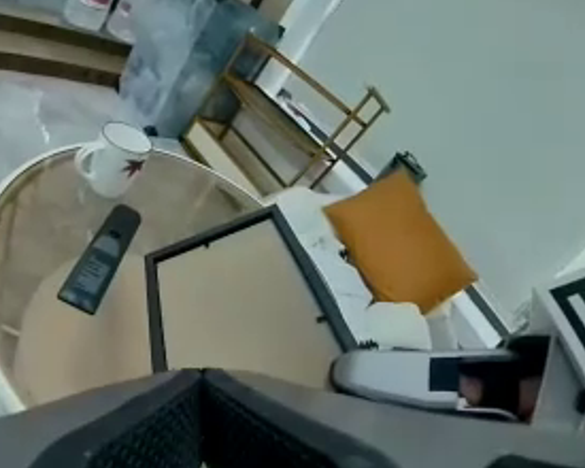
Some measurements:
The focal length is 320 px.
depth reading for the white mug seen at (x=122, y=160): 0.4 m
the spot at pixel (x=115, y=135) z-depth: 0.4 m
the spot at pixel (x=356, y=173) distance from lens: 1.8 m
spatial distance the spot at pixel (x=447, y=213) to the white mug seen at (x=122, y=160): 1.6 m
